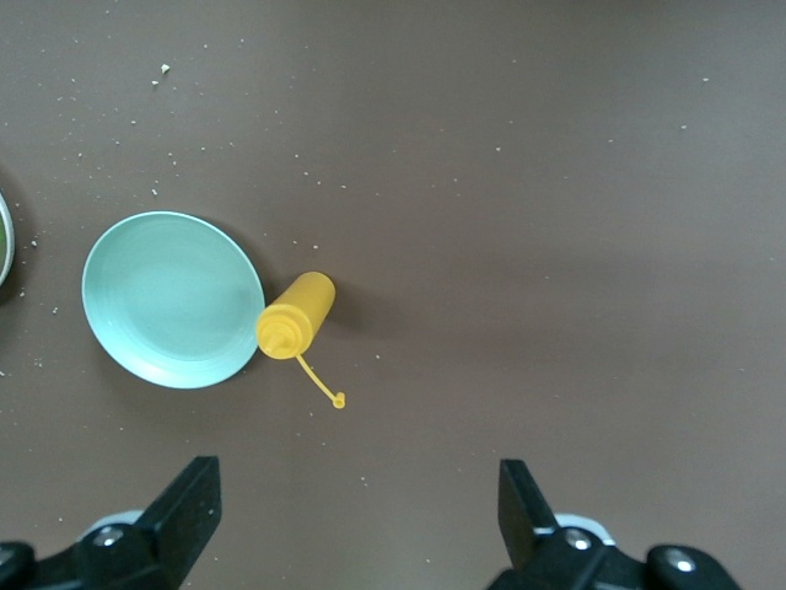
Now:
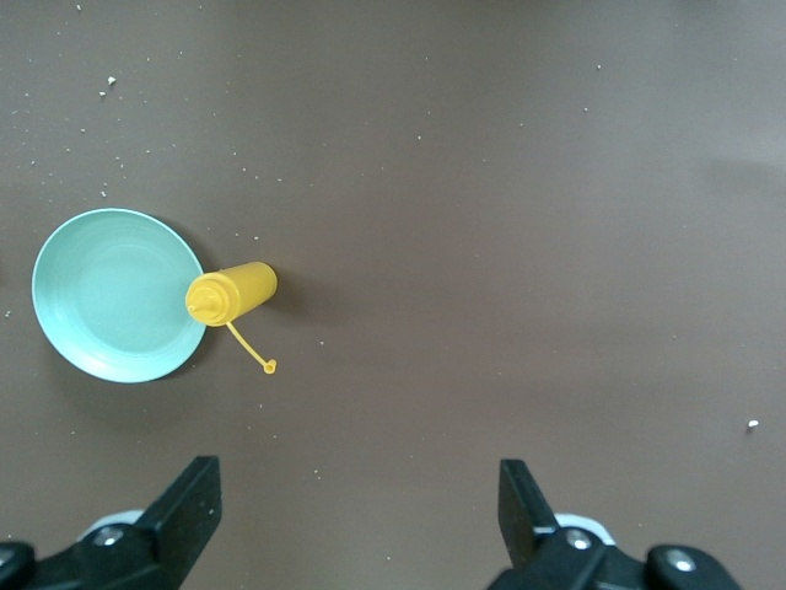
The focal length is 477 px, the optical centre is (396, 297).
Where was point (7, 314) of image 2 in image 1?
[55, 310]
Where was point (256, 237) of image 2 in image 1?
[315, 246]
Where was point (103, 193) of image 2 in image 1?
[154, 191]
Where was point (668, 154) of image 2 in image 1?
[767, 180]
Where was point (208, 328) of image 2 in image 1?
hidden
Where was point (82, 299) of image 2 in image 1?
[132, 300]
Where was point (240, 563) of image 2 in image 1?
[283, 557]
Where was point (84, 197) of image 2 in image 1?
[133, 194]
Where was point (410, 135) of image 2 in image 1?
[489, 146]
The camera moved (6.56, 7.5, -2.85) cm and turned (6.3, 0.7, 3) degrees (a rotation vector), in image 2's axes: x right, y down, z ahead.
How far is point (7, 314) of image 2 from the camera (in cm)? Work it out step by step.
Same point in image 1: (55, 310)
Lens distortion: small
With the camera's turn undone = (55, 310) rotated by (-6.3, -0.7, -3) degrees = (45, 382)
Shift in y = 382 - 314 = 68 px
Pixels from centre = 382 - 297 = 85 px
Depth = (focal length · move down - pixels from centre · move ahead) / shift = (477 · 7.5 - 85 · (-2.85)) / 68 = (3577.5 - (-242.25)) / 68 = 3819.75 / 68 = 56.2 cm
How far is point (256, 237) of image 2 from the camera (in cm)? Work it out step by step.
Same point in image 1: (315, 246)
Lens distortion: small
With the camera's turn undone = (315, 246) rotated by (-6.3, -0.7, -3) degrees = (308, 303)
Shift in y = 303 - 237 = 66 px
Pixels from centre = 303 - 297 = 6 px
Depth = (focal length · move down - pixels from centre · move ahead) / shift = (477 · 7.5 - 6 · (-2.85)) / 66 = (3577.5 - (-17.1)) / 66 = 3594.6 / 66 = 54.5 cm
